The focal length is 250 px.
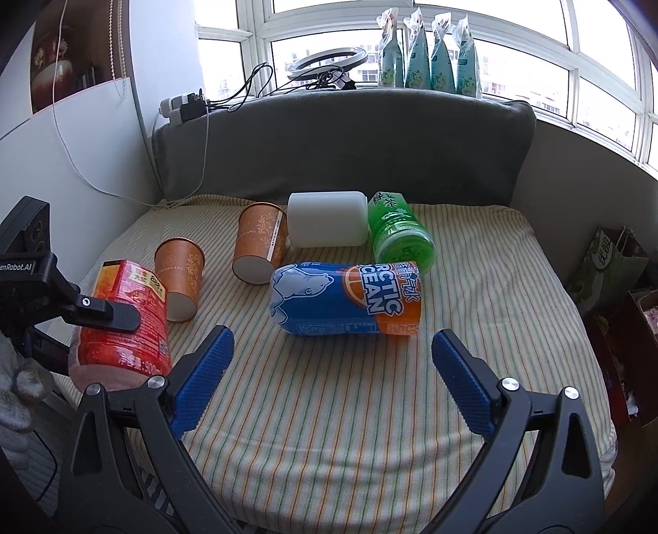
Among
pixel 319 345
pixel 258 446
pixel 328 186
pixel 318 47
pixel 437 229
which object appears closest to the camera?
pixel 258 446

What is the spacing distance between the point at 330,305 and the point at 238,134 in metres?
0.41

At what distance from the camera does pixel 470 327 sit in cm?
21.4

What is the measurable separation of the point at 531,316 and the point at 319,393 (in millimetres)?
231

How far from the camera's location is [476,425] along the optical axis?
6.1 centimetres

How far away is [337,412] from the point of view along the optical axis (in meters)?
0.17

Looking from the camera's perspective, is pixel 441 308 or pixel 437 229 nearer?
pixel 441 308

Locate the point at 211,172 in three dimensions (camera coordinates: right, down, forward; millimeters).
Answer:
(-263, -193, 492)

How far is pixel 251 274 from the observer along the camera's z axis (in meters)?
0.28

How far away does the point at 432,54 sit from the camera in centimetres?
40.1

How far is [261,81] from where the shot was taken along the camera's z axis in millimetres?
975

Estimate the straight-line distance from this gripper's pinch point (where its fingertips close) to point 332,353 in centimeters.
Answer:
9.7

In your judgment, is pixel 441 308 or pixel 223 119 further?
pixel 223 119

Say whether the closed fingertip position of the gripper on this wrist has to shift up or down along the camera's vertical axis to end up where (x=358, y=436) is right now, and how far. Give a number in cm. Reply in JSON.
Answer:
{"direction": "down", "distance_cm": 9.4}

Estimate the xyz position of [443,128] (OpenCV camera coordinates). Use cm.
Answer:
(19.0, -22.2, 35.7)

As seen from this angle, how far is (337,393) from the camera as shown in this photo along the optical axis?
0.18 meters

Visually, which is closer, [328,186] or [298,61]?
[328,186]

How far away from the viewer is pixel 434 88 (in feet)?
1.50

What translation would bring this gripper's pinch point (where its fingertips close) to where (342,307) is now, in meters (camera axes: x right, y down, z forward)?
(0.008, 0.001, 0.063)

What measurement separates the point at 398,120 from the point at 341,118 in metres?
0.10

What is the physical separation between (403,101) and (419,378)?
400 millimetres

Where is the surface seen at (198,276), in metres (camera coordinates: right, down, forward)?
(-0.157, 0.020, 0.270)

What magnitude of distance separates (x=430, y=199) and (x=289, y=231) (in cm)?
28.7

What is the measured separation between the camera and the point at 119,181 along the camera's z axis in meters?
0.45

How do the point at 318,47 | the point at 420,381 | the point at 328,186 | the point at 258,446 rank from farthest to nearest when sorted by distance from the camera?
1. the point at 318,47
2. the point at 328,186
3. the point at 420,381
4. the point at 258,446

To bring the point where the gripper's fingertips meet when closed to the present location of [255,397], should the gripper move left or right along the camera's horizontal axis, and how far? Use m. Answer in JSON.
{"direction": "left", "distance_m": 0.065}

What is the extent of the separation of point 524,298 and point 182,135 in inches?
27.42
